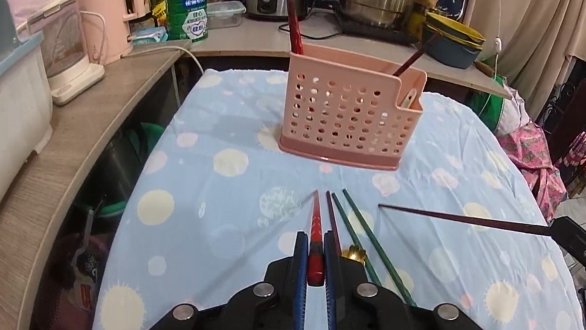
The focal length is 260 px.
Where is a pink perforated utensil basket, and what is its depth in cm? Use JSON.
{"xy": [344, 115], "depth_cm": 32.7}
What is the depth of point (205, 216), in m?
0.28
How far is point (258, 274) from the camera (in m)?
0.25
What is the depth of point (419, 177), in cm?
38.0
